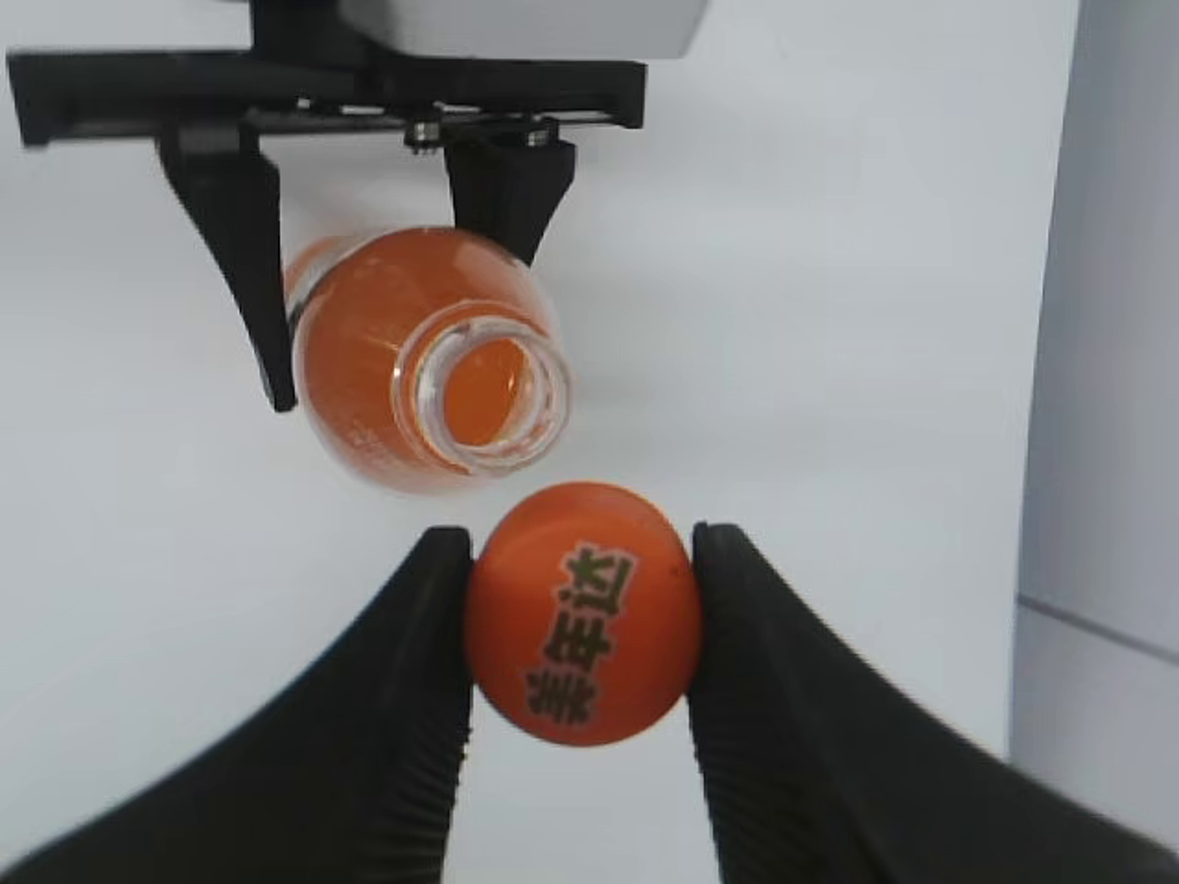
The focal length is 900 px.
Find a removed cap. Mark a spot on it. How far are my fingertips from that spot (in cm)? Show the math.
Where the fingertips would meet: at (585, 598), depth ≈ 12.1 cm
Removed cap: at (581, 610), depth ≈ 10.2 cm
Ahead = object depth − fingertip depth = 10.2 − 12.1 = -1.9 cm
Right of the fingertips ≈ 0.0 cm
Down from the fingertips ≈ -0.3 cm
Straight-line distance = √(ahead² + right² + down²) = √((-1.9)² + 0.0² + (-0.3)²) = 1.9 cm
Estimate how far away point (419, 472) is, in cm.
17.5
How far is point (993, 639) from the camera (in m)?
0.503
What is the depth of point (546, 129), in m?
0.251
